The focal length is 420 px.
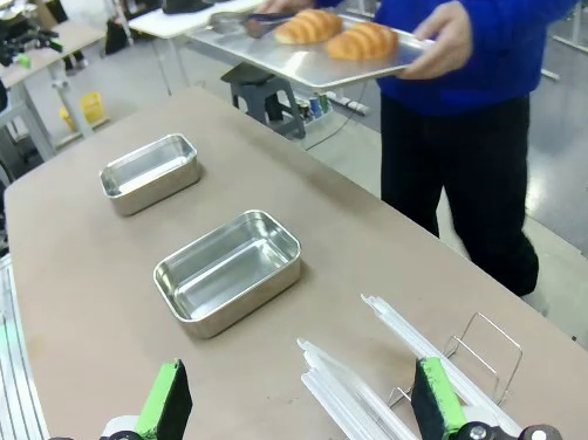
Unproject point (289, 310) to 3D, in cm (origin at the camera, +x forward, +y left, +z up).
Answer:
(53.9, 0.5, -11.7)

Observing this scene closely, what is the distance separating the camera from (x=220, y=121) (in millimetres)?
935

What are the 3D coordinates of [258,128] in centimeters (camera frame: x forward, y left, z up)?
(88.6, 7.5, 19.5)

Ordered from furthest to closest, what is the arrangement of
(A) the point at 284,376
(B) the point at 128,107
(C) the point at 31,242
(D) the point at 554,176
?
(B) the point at 128,107 → (D) the point at 554,176 → (C) the point at 31,242 → (A) the point at 284,376

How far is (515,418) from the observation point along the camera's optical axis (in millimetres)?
381

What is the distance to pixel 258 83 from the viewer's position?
7.243 ft

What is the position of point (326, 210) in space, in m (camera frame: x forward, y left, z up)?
(0.666, -0.051, 0.016)

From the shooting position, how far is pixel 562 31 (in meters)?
3.145

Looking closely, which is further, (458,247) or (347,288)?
(458,247)

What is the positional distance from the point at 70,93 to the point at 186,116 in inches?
61.35

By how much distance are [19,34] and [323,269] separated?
809 millimetres

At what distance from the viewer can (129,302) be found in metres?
0.590

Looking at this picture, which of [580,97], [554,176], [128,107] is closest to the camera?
[554,176]

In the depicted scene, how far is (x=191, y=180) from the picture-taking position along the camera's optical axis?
76.7 cm

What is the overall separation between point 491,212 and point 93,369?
2.590 ft

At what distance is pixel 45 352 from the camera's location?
540 millimetres

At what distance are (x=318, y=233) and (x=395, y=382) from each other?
0.853ft

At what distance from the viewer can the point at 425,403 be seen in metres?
0.114

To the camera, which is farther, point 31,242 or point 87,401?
point 31,242

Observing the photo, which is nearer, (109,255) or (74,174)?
(109,255)

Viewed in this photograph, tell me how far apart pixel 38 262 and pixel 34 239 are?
80 millimetres

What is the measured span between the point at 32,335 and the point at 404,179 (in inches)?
33.36

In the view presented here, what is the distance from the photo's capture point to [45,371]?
1.696 feet
